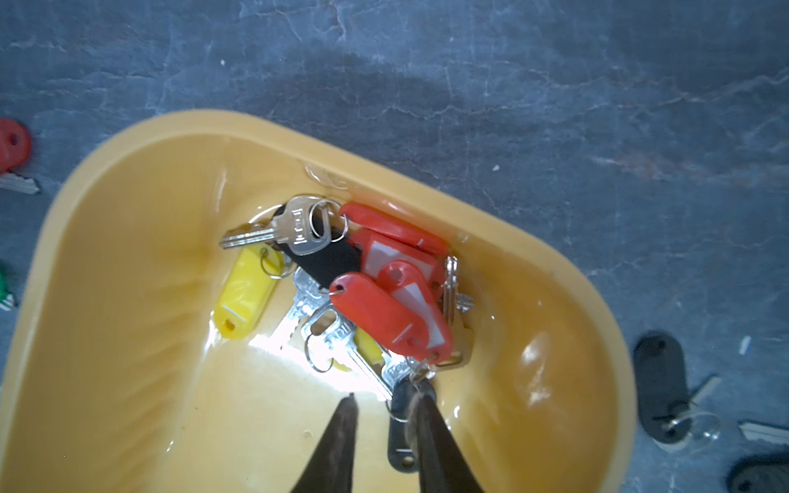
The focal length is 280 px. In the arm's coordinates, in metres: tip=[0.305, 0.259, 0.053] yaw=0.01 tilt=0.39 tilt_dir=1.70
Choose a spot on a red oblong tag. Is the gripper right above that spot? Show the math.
Red oblong tag: pixel (363, 302)
Spot straight below the gripper: (391, 355)
Gap right in the image ≈ -0.012 m
Gap up in the image ≈ 0.026 m
Image right, in the arm's axes = (cos(yaw), sin(yaw)) = (cos(0.01), sin(0.01)) = (1.000, 0.010)
Image up, in the arm's axes = (-sin(yaw), cos(yaw)) = (-0.010, 1.000)
Move = gap right × image right + gap up × image up = -0.012 × (1.000, 0.010) + 0.026 × (-0.010, 1.000) = (-0.012, 0.026) m
Target = tip + move = (0.305, 0.259) + (-0.012, 0.026) = (0.293, 0.285) m
Distance to move = √((-0.012)² + 0.026²) = 0.029 m
Lined up (within 0.02 m)? 0.029 ≥ 0.02, so no
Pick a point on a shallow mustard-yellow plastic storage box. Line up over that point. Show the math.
Shallow mustard-yellow plastic storage box: pixel (144, 404)
Spot straight below the gripper: (391, 355)
Gap right in the image ≈ -0.109 m
Gap up in the image ≈ -0.019 m
Image right, in the arm's axes = (cos(yaw), sin(yaw)) = (cos(0.01), sin(0.01)) = (1.000, 0.010)
Image up, in the arm's axes = (-sin(yaw), cos(yaw)) = (-0.010, 1.000)
Move = gap right × image right + gap up × image up = -0.109 × (1.000, 0.010) + (-0.019) × (-0.010, 1.000) = (-0.109, -0.020) m
Target = tip + move = (0.305, 0.259) + (-0.109, -0.020) = (0.196, 0.239) m
Distance to move = √((-0.109)² + (-0.020)²) = 0.111 m
Already lined up (within 0.02 m)? 0.111 ≥ 0.02, so no
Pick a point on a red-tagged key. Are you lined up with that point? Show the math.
Red-tagged key: pixel (401, 279)
Spot straight below the gripper: (391, 355)
Gap right in the image ≈ 0.004 m
Gap up in the image ≈ 0.035 m
Image right, in the arm's axes = (cos(yaw), sin(yaw)) = (cos(0.01), sin(0.01)) = (1.000, 0.010)
Image up, in the arm's axes = (-sin(yaw), cos(yaw)) = (-0.010, 1.000)
Move = gap right × image right + gap up × image up = 0.004 × (1.000, 0.010) + 0.035 × (-0.010, 1.000) = (0.004, 0.035) m
Target = tip + move = (0.305, 0.259) + (0.004, 0.035) = (0.309, 0.294) m
Distance to move = √(0.004² + 0.035²) = 0.035 m
Lined up (within 0.02 m)? 0.035 ≥ 0.02, so no
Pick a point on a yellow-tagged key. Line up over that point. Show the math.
Yellow-tagged key: pixel (248, 288)
Spot straight below the gripper: (391, 355)
Gap right in the image ≈ -0.068 m
Gap up in the image ≈ 0.028 m
Image right, in the arm's axes = (cos(yaw), sin(yaw)) = (cos(0.01), sin(0.01)) = (1.000, 0.010)
Image up, in the arm's axes = (-sin(yaw), cos(yaw)) = (-0.010, 1.000)
Move = gap right × image right + gap up × image up = -0.068 × (1.000, 0.010) + 0.028 × (-0.010, 1.000) = (-0.068, 0.027) m
Target = tip + move = (0.305, 0.259) + (-0.068, 0.027) = (0.237, 0.286) m
Distance to move = √((-0.068)² + 0.027²) = 0.073 m
Already lined up (within 0.02 m)? 0.073 ≥ 0.02, so no
